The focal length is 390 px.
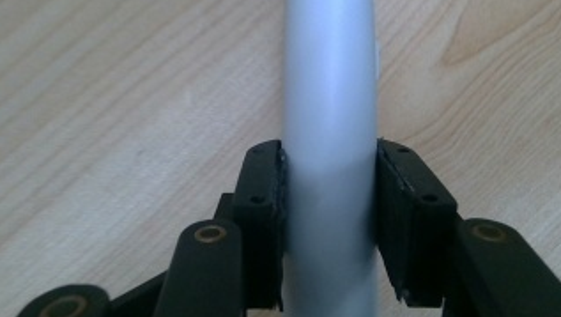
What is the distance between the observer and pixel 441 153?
0.136 m

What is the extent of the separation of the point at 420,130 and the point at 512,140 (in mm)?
34

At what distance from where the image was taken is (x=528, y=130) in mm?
137

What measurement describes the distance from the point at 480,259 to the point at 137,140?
0.111m

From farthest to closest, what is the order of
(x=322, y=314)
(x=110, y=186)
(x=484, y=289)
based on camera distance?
(x=110, y=186) > (x=322, y=314) > (x=484, y=289)

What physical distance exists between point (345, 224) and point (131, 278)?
82mm

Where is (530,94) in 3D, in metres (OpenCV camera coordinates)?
(0.092, -0.023, 0.138)

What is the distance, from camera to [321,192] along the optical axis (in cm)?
9.2

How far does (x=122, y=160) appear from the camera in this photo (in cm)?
13.3

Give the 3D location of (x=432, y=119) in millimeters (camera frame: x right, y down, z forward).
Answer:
(55, -14, 137)

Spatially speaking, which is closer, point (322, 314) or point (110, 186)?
point (322, 314)

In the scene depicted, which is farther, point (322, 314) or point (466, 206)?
point (466, 206)

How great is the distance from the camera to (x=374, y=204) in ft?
0.314

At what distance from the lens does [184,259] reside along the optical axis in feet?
0.213

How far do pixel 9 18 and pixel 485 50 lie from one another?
170 millimetres

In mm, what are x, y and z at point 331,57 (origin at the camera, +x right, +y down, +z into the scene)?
(13, -25, 93)

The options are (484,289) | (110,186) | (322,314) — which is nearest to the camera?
(484,289)

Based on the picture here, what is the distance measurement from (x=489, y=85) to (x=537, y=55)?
22 millimetres

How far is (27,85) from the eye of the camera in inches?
5.25

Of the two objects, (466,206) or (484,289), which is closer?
(484,289)

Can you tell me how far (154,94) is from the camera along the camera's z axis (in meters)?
0.135

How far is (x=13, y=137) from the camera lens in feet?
0.435
